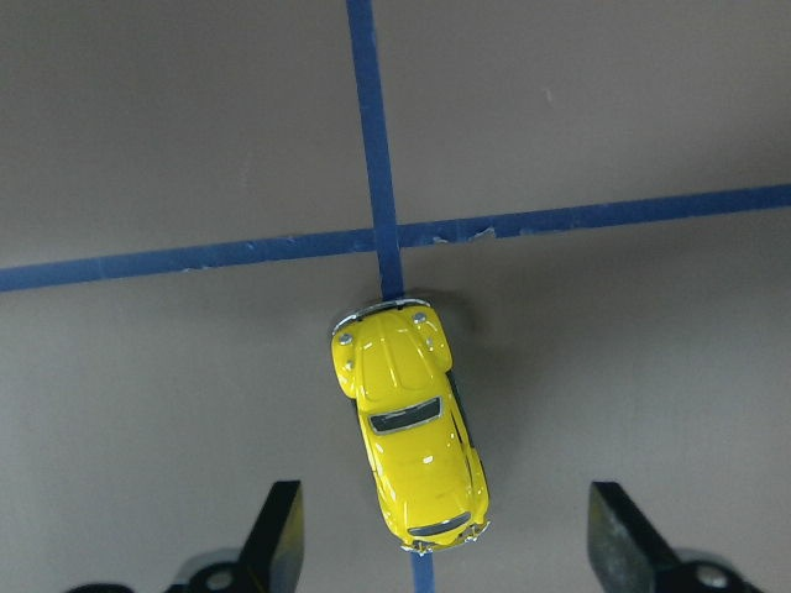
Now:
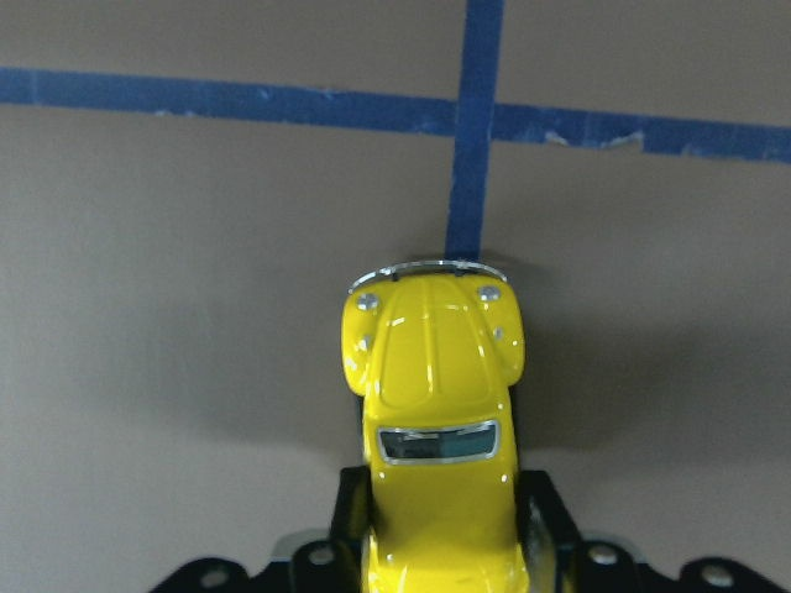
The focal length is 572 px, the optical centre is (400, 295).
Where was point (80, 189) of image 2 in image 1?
[142, 326]
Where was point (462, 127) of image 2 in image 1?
[380, 244]
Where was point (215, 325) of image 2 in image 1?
[245, 395]
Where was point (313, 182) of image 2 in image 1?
[292, 294]
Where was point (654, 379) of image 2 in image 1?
[533, 376]
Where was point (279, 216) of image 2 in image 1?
[274, 319]
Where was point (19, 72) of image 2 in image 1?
[89, 260]
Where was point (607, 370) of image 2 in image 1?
[502, 376]
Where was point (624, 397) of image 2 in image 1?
[516, 390]
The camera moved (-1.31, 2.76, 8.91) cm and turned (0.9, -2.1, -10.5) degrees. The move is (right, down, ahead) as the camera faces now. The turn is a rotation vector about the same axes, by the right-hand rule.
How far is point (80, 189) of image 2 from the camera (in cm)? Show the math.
In image 1: (142, 326)
Lens distortion: small
With the camera's turn undone = (142, 326) rotated by (-0.9, 2.1, 10.5) degrees = (165, 289)
Shift in y = 289 − 189 = 100 px
Pixels from centre = 289 − 295 = -6 px
Depth = (focal length × move down − pixels from centre × move ahead) ÷ shift = (572 × 2.76 − (-6) × 8.91) ÷ 100 = (1578.72 − (-53.46)) ÷ 100 = 1632.18 ÷ 100 = 16.3 cm
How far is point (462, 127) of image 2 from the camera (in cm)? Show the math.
In image 1: (380, 244)
Lens distortion: small
With the camera's turn undone = (380, 244) rotated by (-0.9, 2.1, 10.5) degrees = (410, 252)
Shift in y = 252 − 127 = 125 px
Pixels from centre = 252 − 295 = -43 px
Depth = (focal length × move down − pixels from centre × move ahead) ÷ shift = (572 × 2.76 − (-43) × 8.91) ÷ 125 = (1578.72 − (-383.13)) ÷ 125 = 1961.85 ÷ 125 = 15.7 cm
